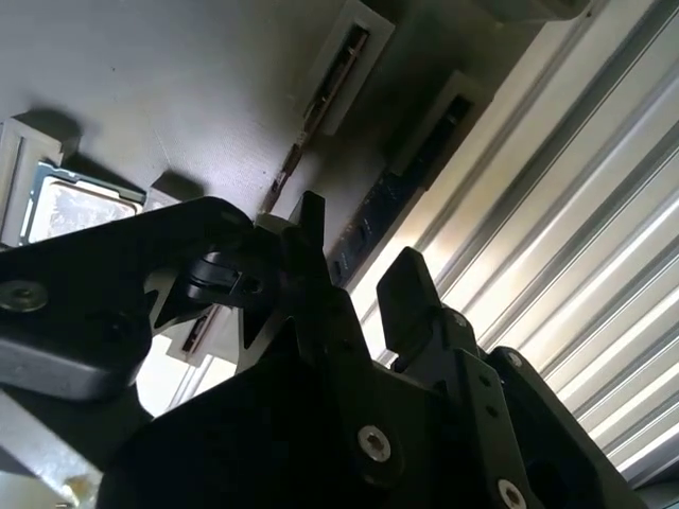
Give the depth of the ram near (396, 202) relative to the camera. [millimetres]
It's 142 millimetres away.
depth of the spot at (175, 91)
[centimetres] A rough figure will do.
14 centimetres.
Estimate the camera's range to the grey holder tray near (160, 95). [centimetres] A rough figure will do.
Roughly 14 centimetres.
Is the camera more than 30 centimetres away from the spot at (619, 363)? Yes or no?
No.
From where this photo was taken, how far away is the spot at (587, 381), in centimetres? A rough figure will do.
It's roughly 22 centimetres from the lens.
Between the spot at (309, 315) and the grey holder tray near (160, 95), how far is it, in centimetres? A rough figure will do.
The distance is about 10 centimetres.
